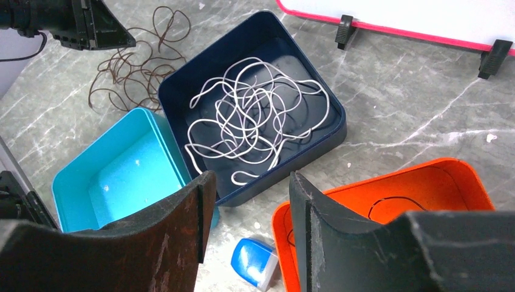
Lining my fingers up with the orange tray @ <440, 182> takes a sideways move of 18.8 centimetres to the right.
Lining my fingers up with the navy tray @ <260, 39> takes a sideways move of 0.2 centimetres to the right.
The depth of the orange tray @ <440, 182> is 26.7 centimetres.
